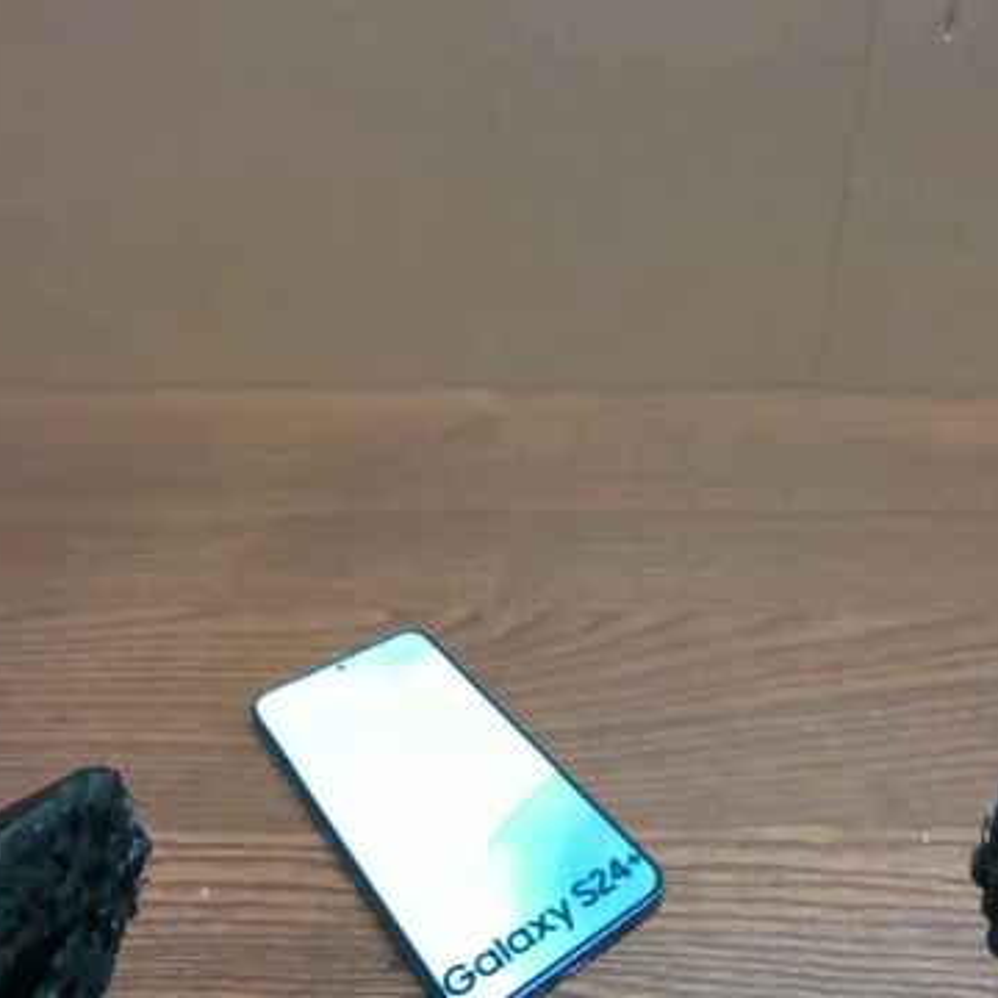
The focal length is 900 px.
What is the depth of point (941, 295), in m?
0.592
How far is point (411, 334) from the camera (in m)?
0.604
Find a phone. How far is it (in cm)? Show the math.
Location: (505, 877)
Edge pixels: (355, 876), (542, 751)
Apparent size = √((542 − 355)² + (876 − 751)²) = 225 px
Real size ≈ 7.1 cm
Distance = focal length × real size / apparent size = 900 × 7.1 / 225 = 28.4 cm
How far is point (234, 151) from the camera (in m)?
0.547
